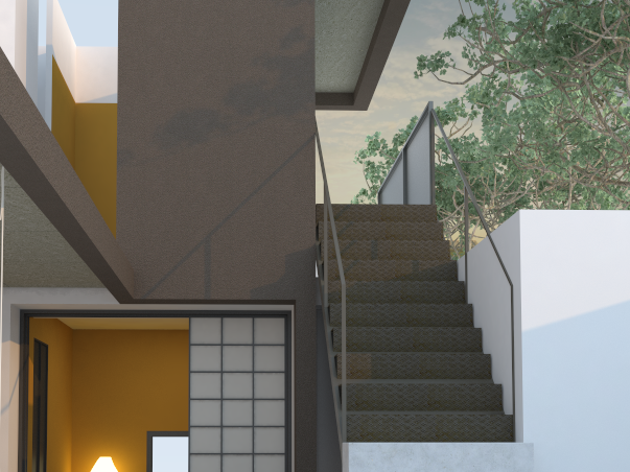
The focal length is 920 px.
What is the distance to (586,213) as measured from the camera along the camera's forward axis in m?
6.22

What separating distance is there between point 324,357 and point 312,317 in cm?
54

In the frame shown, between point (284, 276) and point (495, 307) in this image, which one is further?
point (284, 276)

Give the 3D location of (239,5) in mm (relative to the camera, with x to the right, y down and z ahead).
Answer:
(-680, -2021, 8632)

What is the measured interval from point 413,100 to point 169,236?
45.9ft

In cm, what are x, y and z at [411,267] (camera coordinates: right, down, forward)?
(79, 27, 776)

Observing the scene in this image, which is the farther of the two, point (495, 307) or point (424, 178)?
point (424, 178)

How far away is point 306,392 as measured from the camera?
26.0 ft

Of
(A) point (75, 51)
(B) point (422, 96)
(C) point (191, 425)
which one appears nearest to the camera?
(C) point (191, 425)

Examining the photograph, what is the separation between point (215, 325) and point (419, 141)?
111 inches

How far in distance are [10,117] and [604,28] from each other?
5915 millimetres

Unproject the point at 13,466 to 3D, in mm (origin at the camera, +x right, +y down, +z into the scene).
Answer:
(-2741, 2065, 8040)

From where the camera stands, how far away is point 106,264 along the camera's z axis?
6466 mm

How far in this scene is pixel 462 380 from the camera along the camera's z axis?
21.6 ft

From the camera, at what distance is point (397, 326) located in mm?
7145

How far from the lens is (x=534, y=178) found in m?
14.4

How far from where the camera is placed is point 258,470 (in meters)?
8.49

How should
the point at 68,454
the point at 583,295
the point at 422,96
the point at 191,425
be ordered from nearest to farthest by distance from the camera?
the point at 583,295
the point at 191,425
the point at 68,454
the point at 422,96

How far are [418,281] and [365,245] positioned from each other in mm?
717

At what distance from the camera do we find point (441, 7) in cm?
2172

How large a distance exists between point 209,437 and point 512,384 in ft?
11.3

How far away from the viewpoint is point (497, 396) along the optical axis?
6330 millimetres
